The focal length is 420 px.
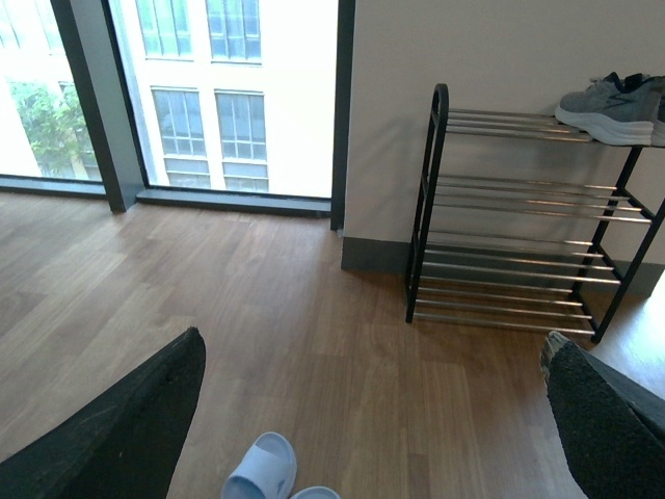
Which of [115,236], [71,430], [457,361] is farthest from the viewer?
[115,236]

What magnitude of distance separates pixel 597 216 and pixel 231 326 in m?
0.927

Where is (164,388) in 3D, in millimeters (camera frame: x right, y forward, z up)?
(-32, 80, -26)

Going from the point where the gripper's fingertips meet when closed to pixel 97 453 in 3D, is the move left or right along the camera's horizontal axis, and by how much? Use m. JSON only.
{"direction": "left", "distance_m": 0.044}

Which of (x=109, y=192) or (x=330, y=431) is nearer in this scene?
(x=330, y=431)

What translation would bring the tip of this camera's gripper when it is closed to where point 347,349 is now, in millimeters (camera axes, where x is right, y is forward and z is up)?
(25, 820, -189)

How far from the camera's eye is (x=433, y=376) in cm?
86.2

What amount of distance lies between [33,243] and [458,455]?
1.342 m

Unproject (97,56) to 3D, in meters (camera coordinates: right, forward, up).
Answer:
(-0.777, 1.358, 0.654)

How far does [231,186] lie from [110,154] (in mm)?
440

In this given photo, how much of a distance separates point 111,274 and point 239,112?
0.726m

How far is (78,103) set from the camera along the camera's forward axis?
1.542 m

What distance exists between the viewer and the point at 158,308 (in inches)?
40.80

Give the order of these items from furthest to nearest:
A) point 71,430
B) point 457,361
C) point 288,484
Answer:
point 457,361 → point 288,484 → point 71,430

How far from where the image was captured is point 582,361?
0.283 feet

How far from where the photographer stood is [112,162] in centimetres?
147.8

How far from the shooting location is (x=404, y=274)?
115.9cm

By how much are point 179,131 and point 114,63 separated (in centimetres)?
29.7

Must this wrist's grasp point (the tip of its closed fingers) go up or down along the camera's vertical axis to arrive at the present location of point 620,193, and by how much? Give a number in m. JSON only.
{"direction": "up", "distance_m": 0.166}

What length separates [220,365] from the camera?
2.897ft

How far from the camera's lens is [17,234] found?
133.4 cm

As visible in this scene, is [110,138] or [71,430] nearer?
[71,430]

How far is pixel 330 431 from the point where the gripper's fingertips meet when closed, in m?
0.721

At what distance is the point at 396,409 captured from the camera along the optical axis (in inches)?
31.35

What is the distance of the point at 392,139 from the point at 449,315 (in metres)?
0.445

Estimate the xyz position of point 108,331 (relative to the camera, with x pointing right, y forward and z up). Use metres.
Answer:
(-0.524, 0.966, -0.179)

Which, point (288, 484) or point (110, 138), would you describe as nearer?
point (288, 484)
